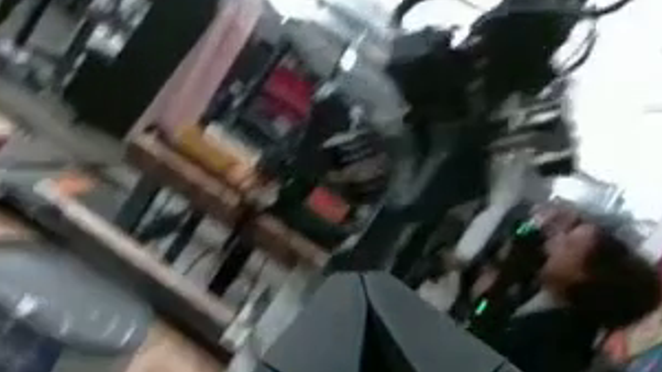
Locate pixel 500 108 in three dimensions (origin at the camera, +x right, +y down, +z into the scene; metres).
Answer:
(0.113, -0.052, 0.483)

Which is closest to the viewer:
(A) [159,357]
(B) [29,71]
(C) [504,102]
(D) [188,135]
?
(C) [504,102]

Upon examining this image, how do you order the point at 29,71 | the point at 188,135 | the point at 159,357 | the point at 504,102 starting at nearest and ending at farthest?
the point at 504,102, the point at 159,357, the point at 188,135, the point at 29,71

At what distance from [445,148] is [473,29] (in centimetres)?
9.8

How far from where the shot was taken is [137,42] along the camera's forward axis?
212.76 inches

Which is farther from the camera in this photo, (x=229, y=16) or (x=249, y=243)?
(x=229, y=16)

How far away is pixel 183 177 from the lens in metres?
1.829

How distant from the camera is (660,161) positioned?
488.1 cm

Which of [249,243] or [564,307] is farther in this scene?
[564,307]

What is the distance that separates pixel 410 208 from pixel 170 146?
159.1 cm

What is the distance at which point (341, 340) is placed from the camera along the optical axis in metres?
0.080

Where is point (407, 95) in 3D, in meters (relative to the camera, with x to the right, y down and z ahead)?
(0.055, -0.065, 0.515)

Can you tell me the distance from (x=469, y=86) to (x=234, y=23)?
5.165 metres

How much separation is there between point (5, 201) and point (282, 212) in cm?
116.0

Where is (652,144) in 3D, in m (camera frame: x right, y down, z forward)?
(2.231, -0.292, 5.043)

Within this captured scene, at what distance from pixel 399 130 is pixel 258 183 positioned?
59.20 inches

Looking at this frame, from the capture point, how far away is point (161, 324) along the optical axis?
742 mm

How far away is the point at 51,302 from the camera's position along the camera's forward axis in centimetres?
29.9

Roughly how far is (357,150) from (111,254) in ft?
1.249

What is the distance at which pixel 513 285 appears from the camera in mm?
1985

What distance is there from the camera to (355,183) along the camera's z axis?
21.85 inches

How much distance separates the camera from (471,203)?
48.0 centimetres
